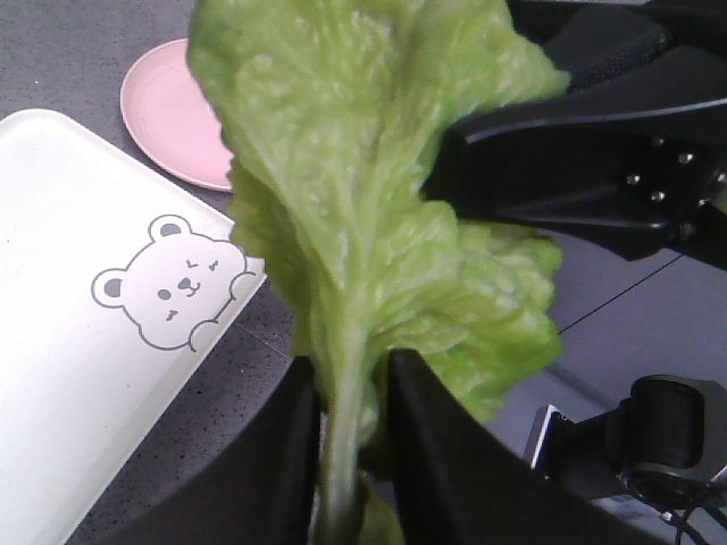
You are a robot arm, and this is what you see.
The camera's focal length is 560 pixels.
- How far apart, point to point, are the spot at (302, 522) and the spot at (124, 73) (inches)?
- It's about 23.1 inches.
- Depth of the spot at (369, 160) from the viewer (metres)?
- Close to 0.118 metres.
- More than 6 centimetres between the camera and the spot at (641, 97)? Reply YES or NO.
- YES
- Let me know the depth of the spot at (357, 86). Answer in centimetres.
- Maybe 12.0 centimetres.
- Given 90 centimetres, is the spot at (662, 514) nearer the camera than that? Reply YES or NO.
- YES
